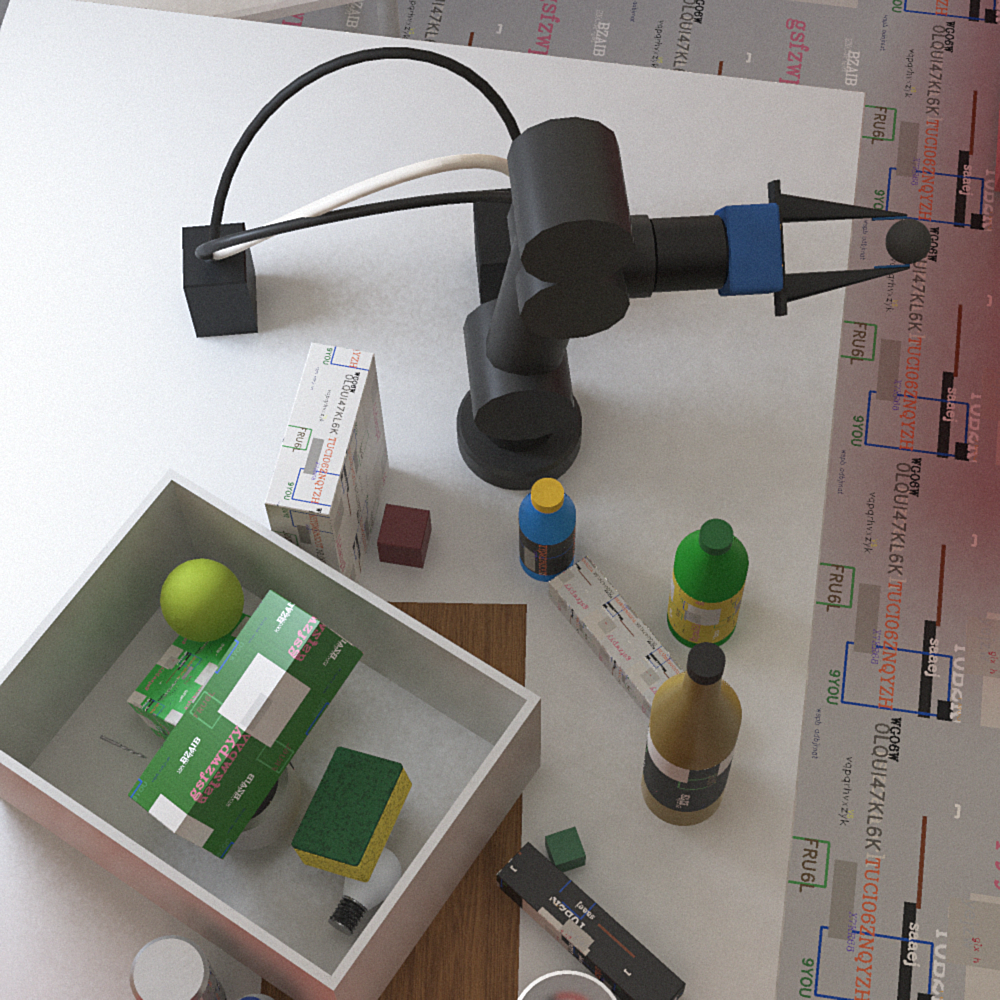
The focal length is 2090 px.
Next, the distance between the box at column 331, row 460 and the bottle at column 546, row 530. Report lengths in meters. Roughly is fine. 0.2
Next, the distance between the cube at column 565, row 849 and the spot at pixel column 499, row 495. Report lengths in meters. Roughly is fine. 0.4
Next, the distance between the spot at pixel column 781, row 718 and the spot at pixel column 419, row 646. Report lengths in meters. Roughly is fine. 0.4
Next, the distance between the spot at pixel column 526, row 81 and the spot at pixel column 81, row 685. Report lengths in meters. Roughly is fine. 0.8
